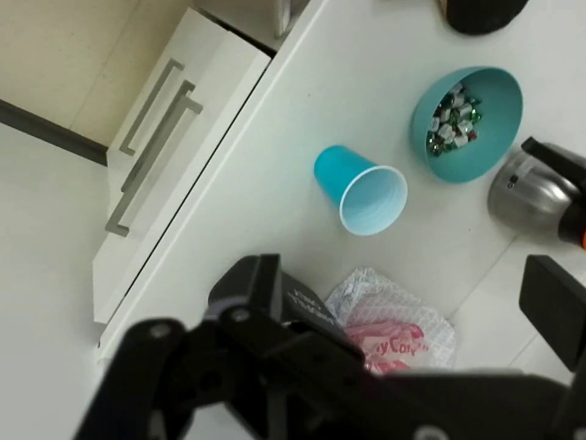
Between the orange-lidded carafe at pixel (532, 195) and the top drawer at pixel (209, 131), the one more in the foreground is the top drawer.
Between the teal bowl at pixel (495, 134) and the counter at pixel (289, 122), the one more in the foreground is the counter.
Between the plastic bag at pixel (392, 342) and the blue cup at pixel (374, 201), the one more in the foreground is the blue cup.
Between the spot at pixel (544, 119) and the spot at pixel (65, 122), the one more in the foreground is the spot at pixel (544, 119).
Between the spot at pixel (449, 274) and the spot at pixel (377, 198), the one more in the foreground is the spot at pixel (377, 198).
